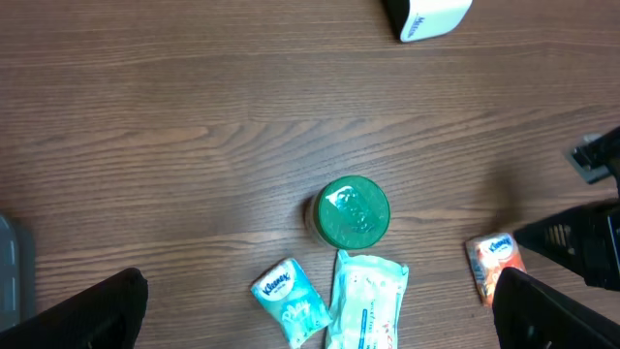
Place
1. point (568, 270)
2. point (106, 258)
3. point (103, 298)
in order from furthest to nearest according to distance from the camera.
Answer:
point (568, 270) → point (106, 258) → point (103, 298)

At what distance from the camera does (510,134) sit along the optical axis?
1.351ft

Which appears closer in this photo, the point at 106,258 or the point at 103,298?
the point at 103,298

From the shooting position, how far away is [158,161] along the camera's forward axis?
0.340m

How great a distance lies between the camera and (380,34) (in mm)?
413

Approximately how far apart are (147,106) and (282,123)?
0.496 feet

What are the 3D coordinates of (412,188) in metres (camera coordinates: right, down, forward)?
(0.121, 0.016, 0.377)

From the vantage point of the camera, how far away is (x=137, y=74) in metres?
0.355

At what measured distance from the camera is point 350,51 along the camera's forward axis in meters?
0.401

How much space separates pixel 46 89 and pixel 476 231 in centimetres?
51.3

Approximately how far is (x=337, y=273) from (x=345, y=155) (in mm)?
134

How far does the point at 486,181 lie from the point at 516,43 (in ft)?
0.705

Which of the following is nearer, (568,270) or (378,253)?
(378,253)

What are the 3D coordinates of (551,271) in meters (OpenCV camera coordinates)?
(0.296, 0.119, 0.383)

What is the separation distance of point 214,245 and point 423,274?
0.773 feet

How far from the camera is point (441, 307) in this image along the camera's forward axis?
35.4cm

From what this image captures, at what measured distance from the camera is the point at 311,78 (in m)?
0.386

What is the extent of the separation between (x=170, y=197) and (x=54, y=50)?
0.211m

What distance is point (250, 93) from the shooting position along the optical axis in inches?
14.57

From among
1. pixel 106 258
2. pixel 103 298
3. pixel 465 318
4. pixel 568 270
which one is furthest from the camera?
pixel 568 270

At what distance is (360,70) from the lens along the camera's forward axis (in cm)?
39.8

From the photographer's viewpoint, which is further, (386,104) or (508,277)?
(386,104)

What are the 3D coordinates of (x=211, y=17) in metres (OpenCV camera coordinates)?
(-0.121, -0.192, 0.382)
